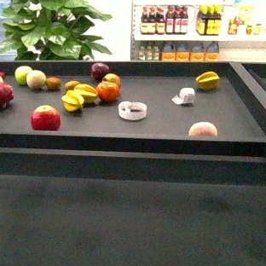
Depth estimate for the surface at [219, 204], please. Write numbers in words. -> Thirty-one inches.
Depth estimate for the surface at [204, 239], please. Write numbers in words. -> Twenty-seven inches.
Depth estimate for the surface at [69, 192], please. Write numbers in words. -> Thirty-one inches.
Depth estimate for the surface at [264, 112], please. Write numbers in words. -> Forty-three inches.
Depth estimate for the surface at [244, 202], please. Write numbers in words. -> Thirty-one inches.
